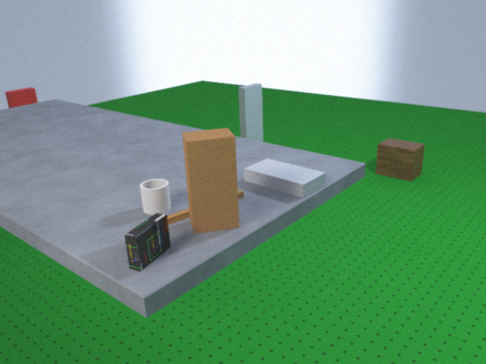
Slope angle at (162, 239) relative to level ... 90 deg
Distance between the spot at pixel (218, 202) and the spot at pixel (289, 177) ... 169 mm
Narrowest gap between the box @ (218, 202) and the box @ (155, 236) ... 43 mm
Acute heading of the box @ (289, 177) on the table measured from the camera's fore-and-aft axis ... 48 deg
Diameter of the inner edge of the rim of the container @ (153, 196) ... 35 mm
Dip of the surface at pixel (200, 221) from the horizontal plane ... 90 deg
